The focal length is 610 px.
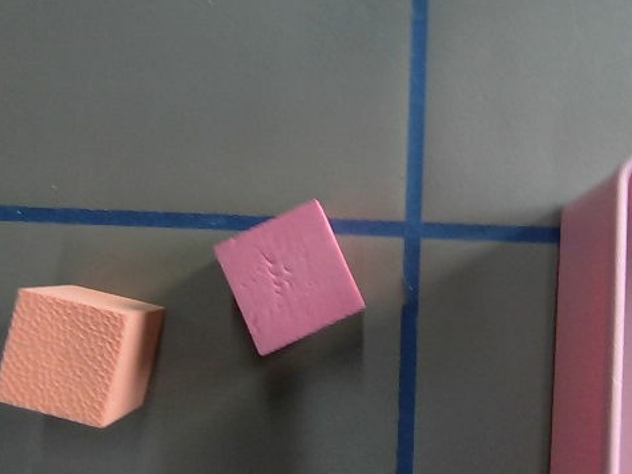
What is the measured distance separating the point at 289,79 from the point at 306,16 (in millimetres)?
42

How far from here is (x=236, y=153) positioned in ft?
1.280

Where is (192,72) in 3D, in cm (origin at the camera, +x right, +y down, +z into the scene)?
(-7.9, -10.5, 39.5)

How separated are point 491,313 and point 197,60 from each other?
0.799 ft

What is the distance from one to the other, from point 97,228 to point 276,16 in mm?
176

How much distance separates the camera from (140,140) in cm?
39.5

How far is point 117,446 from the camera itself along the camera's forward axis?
1.253 ft

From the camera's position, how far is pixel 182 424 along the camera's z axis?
1.248 feet

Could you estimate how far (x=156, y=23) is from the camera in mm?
398

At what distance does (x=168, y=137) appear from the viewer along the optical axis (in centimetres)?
39.4

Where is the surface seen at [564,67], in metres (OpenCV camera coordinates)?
(0.155, -0.106, 0.381)

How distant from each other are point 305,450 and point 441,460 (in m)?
0.082

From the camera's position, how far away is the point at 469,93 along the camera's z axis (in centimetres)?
38.3

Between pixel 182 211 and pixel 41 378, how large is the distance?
5.04 inches

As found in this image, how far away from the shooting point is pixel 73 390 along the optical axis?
1.039ft

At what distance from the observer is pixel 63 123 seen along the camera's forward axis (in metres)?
0.398

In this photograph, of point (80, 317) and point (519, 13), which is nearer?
point (80, 317)

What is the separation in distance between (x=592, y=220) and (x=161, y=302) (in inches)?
10.03

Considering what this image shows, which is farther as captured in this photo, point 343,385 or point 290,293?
point 343,385

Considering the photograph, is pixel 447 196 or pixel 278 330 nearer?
pixel 278 330

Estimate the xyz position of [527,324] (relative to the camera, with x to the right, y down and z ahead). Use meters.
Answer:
(0.129, 0.053, 0.372)
